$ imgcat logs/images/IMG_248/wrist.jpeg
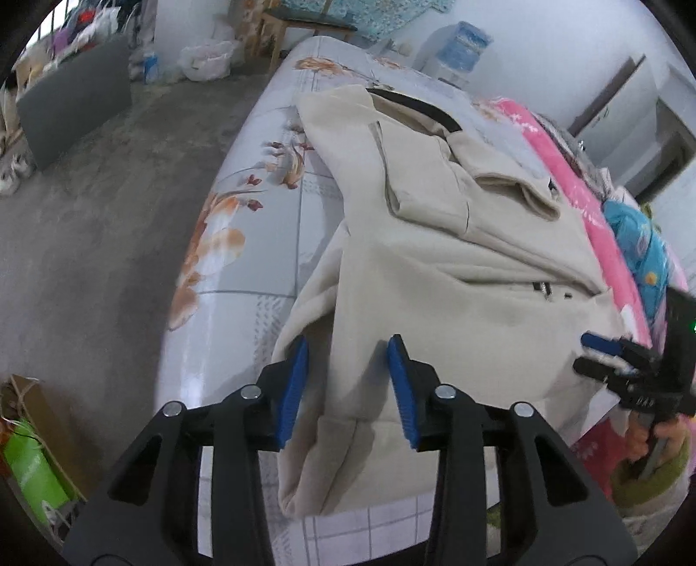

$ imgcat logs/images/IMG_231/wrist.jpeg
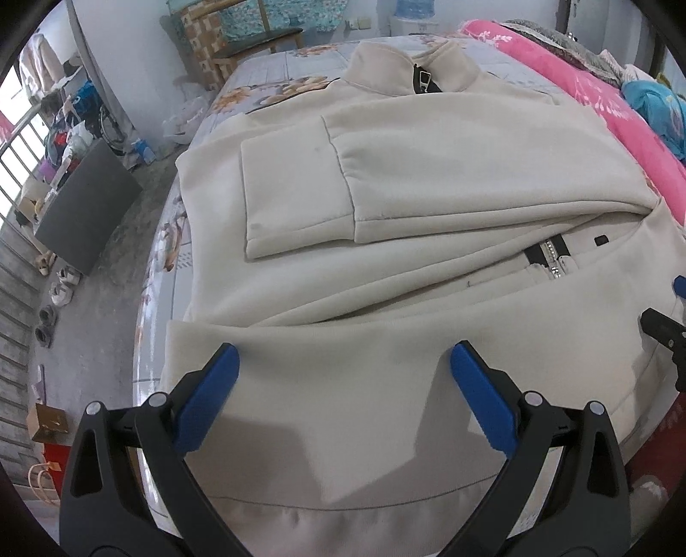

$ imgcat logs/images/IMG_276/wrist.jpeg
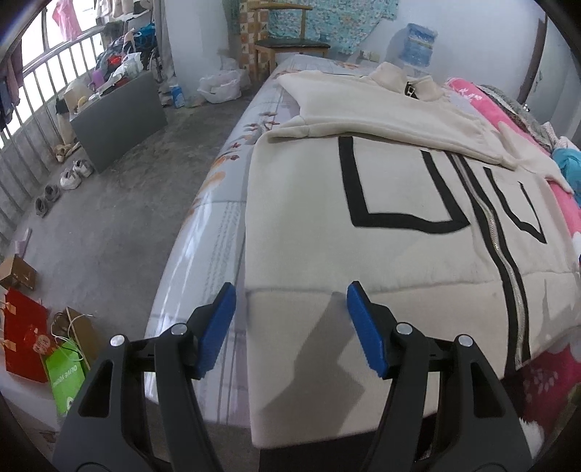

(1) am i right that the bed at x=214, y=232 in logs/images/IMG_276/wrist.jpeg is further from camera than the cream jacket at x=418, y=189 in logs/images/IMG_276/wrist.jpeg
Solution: no
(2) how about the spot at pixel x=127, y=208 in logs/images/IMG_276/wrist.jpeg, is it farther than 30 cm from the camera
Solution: yes
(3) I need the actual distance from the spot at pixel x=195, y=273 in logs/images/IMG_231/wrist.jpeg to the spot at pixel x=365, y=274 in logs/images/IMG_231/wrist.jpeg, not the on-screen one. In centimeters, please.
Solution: roughly 9.7 cm
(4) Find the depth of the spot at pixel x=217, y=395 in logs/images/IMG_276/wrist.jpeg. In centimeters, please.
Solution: roughly 9.7 cm
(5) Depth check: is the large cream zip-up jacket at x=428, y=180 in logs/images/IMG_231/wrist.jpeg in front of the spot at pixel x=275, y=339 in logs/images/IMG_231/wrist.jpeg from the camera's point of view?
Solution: no
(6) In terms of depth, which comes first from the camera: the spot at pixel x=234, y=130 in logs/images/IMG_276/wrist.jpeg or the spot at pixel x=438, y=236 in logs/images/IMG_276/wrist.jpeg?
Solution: the spot at pixel x=438, y=236 in logs/images/IMG_276/wrist.jpeg
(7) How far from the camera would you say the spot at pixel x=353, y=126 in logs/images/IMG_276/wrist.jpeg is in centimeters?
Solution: roughly 22.3 cm
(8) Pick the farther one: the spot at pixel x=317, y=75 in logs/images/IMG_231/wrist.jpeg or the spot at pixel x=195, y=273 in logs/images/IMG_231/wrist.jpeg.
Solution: the spot at pixel x=317, y=75 in logs/images/IMG_231/wrist.jpeg
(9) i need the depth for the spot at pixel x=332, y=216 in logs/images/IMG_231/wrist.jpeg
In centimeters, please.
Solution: roughly 13.8 cm
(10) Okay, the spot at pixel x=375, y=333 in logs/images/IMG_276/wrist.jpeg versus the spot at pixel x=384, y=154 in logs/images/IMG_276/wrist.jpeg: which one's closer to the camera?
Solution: the spot at pixel x=375, y=333 in logs/images/IMG_276/wrist.jpeg
